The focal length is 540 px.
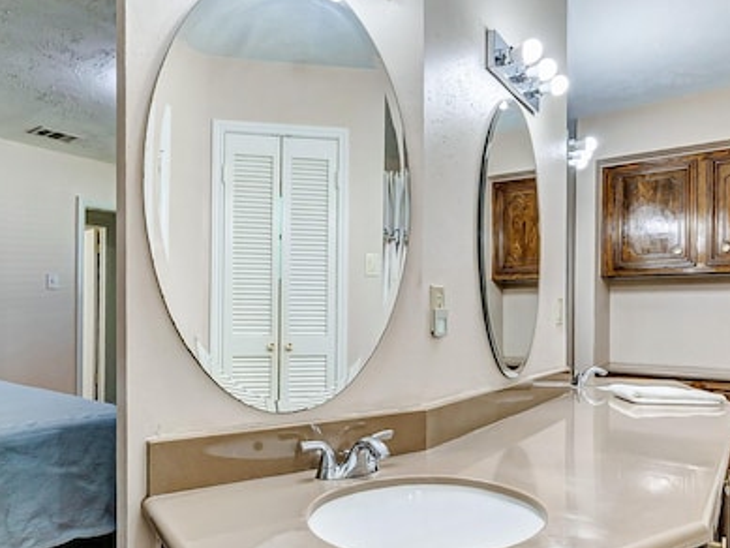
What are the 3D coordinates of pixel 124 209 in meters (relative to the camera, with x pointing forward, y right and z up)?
(0.92, -0.42, 0.11)

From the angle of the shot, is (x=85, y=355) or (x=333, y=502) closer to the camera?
(x=333, y=502)

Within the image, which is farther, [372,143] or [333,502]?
[372,143]

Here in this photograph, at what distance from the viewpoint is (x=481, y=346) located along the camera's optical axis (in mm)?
1558

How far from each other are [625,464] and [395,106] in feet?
3.09

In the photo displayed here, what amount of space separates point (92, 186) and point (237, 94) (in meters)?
3.30

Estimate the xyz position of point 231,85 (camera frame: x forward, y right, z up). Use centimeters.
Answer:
(108, -27, 37)

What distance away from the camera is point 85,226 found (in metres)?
3.89

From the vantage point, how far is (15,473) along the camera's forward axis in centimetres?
156

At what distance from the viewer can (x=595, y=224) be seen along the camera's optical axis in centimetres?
385

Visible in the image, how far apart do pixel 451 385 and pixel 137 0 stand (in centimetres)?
108

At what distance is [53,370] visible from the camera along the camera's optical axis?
3.59 meters

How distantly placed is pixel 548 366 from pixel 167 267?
1.69m

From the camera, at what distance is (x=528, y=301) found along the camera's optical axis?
6.25 ft

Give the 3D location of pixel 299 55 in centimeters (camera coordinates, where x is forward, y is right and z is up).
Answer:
(118, -14, 46)

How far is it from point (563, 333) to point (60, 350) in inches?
130

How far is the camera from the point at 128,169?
931 mm

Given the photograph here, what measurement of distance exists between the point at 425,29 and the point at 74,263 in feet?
10.8

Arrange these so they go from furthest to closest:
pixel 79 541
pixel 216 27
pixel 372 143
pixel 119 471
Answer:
pixel 79 541, pixel 372 143, pixel 216 27, pixel 119 471

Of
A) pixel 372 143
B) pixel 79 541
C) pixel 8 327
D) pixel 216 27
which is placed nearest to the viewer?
pixel 216 27

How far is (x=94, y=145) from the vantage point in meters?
3.60

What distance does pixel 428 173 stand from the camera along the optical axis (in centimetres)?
135

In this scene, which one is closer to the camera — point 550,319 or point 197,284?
point 197,284
